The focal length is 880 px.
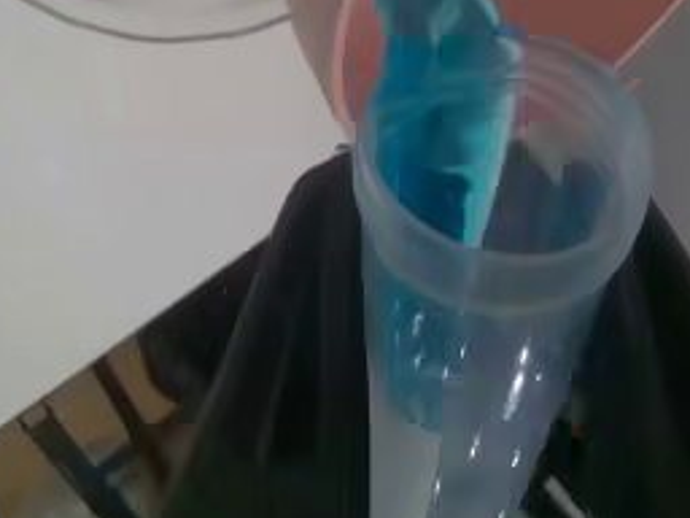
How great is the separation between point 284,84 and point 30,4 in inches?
4.21

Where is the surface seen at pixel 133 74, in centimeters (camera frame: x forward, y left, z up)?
(26.5, 6.3, 5.6)

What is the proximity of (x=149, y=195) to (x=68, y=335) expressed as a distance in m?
0.079

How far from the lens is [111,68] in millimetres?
259

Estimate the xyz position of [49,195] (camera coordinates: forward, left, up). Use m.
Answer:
(0.286, 0.094, 0.020)

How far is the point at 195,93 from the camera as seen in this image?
28.9 cm

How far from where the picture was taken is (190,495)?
7.7 centimetres

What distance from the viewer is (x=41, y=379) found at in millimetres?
372

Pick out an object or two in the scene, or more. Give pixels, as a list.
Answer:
- tube (478, 327)

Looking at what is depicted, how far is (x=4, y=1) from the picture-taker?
0.720 feet

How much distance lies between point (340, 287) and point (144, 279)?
27.2 centimetres

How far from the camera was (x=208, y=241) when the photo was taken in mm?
367

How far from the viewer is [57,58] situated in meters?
0.243

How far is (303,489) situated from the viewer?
0.254 feet

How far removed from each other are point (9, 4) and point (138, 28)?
40 mm
